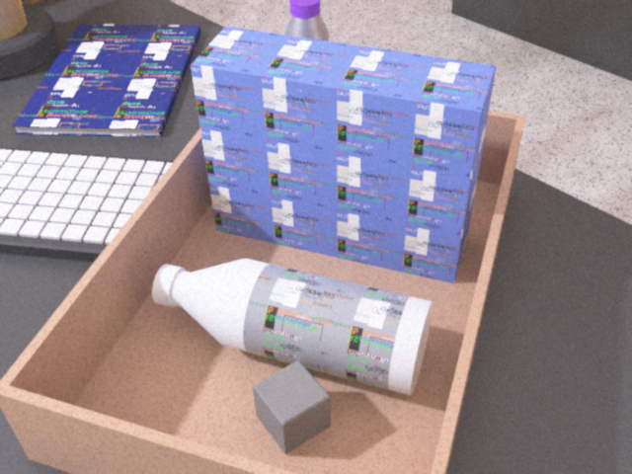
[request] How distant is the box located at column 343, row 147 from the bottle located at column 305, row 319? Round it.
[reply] Taking depth into account, the bottle located at column 305, row 319 and the box located at column 343, row 147 are 0.13 metres apart.
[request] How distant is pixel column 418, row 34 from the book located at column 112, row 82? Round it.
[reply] Taking depth into account, the book located at column 112, row 82 and pixel column 418, row 34 are 2.12 metres apart.
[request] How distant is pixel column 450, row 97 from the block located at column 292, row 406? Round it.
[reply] Taking depth into account, the block located at column 292, row 406 and pixel column 450, row 97 are 0.23 metres apart.
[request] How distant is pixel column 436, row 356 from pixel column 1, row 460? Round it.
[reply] Taking depth into account, pixel column 1, row 460 and pixel column 436, row 356 are 0.30 metres apart.
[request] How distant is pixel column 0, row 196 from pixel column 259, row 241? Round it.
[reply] Taking depth into account, pixel column 259, row 241 and pixel column 0, row 196 are 0.24 metres apart.
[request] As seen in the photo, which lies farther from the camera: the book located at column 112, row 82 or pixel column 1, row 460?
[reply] Measured from the camera, the farther of the book located at column 112, row 82 and pixel column 1, row 460 is the book located at column 112, row 82.
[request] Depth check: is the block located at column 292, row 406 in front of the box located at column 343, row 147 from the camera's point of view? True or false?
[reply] True.
